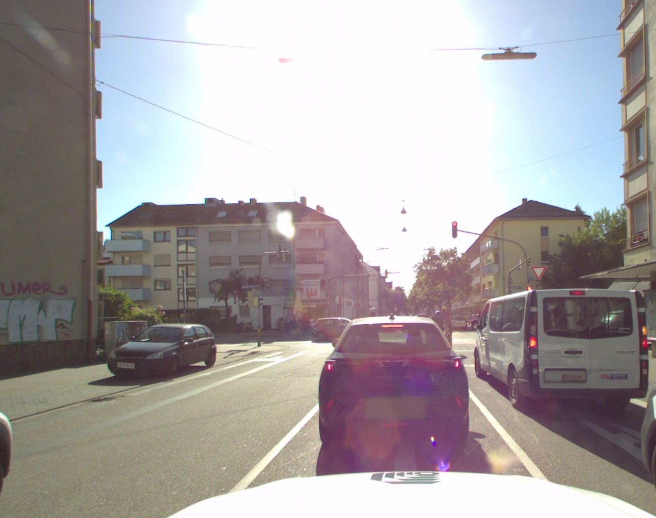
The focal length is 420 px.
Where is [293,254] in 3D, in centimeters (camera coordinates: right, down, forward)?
(-340, -30, 4901)

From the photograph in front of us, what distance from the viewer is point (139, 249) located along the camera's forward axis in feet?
168

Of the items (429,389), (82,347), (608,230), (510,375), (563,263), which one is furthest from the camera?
(608,230)

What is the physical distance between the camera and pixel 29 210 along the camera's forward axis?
1422 cm

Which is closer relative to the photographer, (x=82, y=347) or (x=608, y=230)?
(x=82, y=347)

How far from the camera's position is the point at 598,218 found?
1754 inches

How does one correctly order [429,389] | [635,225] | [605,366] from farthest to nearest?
[635,225], [605,366], [429,389]

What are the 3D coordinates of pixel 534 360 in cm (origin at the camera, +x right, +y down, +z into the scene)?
(306, 147, 564)

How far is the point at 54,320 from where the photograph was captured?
1457cm

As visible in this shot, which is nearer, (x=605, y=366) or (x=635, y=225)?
(x=605, y=366)

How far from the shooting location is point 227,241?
2012 inches

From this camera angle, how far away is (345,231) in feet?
175

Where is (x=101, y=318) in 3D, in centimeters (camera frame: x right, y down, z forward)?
(-865, 242, 1804)

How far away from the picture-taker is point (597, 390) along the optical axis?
210 inches

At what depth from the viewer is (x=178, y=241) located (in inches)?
2069

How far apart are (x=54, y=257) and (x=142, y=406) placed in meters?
8.86

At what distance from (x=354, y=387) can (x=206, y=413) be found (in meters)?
3.64

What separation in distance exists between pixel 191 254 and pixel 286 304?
489 inches

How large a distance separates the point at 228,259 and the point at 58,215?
3564cm

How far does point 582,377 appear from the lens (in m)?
5.47

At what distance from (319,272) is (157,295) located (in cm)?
1911

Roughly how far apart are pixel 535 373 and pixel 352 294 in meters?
57.1
